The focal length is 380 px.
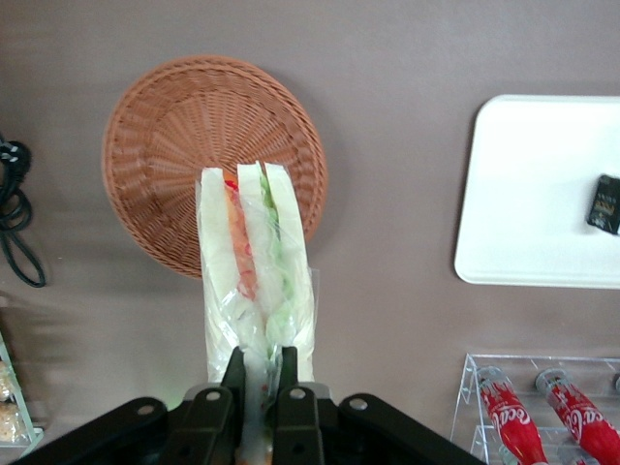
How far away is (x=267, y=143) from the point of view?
50.5cm

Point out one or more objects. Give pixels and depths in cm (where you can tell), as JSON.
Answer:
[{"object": "black cable", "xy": [18, 214]}, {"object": "sandwich", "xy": [256, 266], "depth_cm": 16.8}, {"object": "cream tray", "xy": [542, 194], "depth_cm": 52.4}, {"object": "small black box", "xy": [606, 204]}, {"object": "round reddish-brown wicker basket", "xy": [174, 126], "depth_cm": 50.5}]

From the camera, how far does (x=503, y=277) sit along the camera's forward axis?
568 mm

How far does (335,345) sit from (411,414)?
0.198 m

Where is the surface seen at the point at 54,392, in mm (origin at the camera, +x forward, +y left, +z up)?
(696, 481, -290)

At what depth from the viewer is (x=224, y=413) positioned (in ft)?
0.351

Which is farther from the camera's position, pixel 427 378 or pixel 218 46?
pixel 427 378

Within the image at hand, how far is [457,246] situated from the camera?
0.551 metres

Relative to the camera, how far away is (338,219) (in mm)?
553

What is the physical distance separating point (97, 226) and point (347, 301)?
406 mm

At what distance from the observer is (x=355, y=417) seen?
0.104m

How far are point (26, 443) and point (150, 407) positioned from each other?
33.12 inches

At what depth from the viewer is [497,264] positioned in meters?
0.562

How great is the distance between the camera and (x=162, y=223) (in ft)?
1.782

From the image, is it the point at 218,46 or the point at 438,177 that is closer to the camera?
the point at 218,46

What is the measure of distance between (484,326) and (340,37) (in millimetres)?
482

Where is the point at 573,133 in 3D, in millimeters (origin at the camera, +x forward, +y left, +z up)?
(494, -346, 138)

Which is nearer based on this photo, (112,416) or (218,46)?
(112,416)
